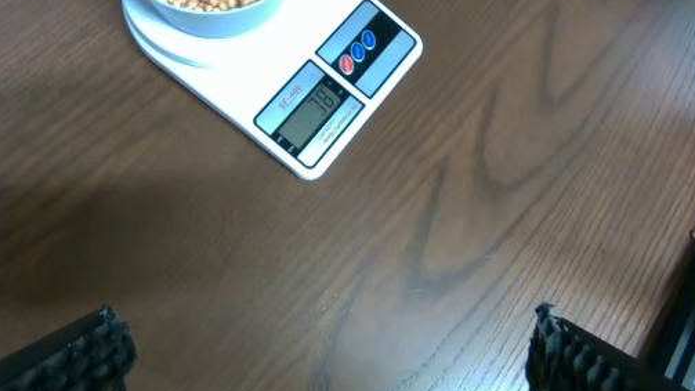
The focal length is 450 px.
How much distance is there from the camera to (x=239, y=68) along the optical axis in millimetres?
323

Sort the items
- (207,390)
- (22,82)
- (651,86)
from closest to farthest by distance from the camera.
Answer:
(207,390) < (22,82) < (651,86)

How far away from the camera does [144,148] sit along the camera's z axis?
0.323 m

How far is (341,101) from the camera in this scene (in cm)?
33.8

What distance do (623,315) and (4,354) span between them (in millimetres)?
432

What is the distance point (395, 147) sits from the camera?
0.353 m

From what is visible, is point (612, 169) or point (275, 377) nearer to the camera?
point (275, 377)

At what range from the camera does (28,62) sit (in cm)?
32.6

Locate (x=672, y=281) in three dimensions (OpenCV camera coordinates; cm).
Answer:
(25.6, 6.7, 36.1)

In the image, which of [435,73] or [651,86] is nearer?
[435,73]

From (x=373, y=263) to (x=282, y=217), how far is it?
0.242 feet

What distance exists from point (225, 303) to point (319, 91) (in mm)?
166

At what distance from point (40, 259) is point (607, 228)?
0.419 meters

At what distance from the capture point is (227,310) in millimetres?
304

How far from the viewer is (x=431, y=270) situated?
33.3 centimetres

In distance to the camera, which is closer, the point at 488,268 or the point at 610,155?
the point at 488,268

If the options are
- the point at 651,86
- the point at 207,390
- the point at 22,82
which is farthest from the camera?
the point at 651,86

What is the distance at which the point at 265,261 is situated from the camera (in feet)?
1.037

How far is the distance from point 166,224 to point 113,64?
0.441 feet

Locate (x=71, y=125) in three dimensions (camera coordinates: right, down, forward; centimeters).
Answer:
(-20.3, -5.2, 31.9)

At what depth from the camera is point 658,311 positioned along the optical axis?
353 millimetres

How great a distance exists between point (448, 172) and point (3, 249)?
1.050 ft

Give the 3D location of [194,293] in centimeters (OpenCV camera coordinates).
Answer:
(-10.4, 6.7, 30.3)
